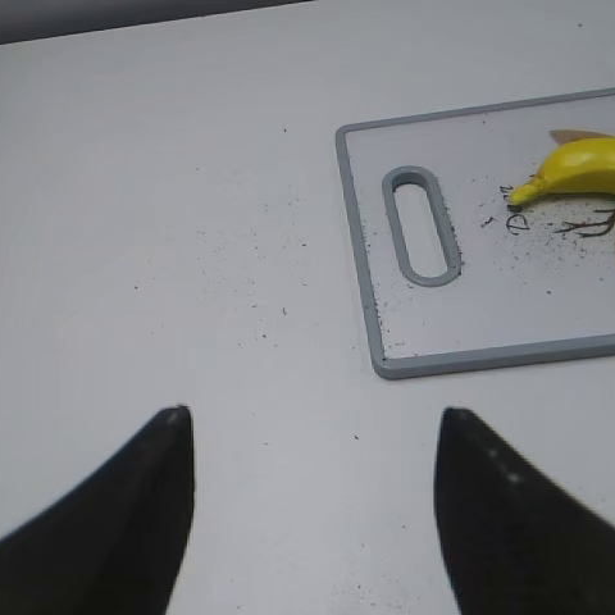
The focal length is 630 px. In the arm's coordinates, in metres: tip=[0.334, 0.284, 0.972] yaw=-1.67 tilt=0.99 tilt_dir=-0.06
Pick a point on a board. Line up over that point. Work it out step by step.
Board: pixel (365, 269)
Spot straight below the gripper: below the image
Offset right in the image ≈ 0.026 m
Offset up in the image ≈ 0.211 m
Image right, in the arm's axes = (cos(yaw), sin(yaw)) = (cos(-1.67), sin(-1.67)) = (-0.099, -0.995)
Image up, in the arm's axes = (-sin(yaw), cos(yaw)) = (0.995, -0.099)
Move = offset right × image right + offset up × image up = 0.026 × (-0.099, -0.995) + 0.211 × (0.995, -0.099) = (0.207, -0.047) m
Goal = tip + move = (0.334, 0.284) + (0.207, -0.047) = (0.541, 0.237) m
Distance to move = √(0.207² + (-0.047)²) = 0.212 m
Lined up before moving (within 0.02 m)? 0.212 ≥ 0.02, so no
